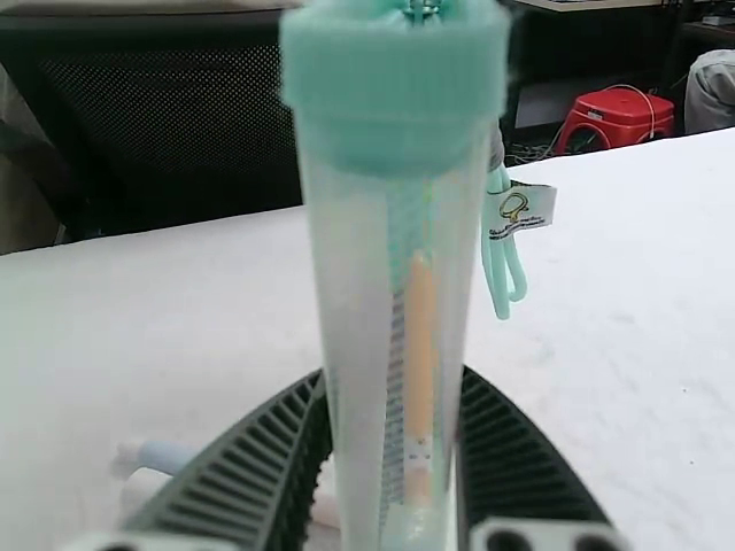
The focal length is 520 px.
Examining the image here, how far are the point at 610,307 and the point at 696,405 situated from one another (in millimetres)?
85

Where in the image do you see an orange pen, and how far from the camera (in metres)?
(422, 346), 0.104 metres

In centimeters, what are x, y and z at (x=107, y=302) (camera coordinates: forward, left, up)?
(37.9, 18.9, -1.9)

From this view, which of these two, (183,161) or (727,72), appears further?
(727,72)

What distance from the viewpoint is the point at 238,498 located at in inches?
3.39

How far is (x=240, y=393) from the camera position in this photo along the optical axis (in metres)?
0.299

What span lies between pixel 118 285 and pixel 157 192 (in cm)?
25.3

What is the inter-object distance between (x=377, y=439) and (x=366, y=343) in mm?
25

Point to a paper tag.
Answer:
(511, 230)

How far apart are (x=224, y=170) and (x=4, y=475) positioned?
1.349 feet

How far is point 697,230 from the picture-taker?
0.418m

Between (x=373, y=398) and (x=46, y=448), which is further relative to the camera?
(x=46, y=448)

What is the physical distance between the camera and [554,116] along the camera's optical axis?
2.041 metres

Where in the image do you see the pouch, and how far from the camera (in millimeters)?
[391,230], 93 millimeters

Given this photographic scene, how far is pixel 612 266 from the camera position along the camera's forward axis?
1.257 feet

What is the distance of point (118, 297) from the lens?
1.254ft

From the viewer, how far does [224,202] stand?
63.9cm

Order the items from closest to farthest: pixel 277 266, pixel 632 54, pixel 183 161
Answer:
pixel 277 266
pixel 183 161
pixel 632 54

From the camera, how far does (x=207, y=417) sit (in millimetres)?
286

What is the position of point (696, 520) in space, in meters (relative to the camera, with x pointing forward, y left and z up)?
(0.226, -0.144, -0.107)
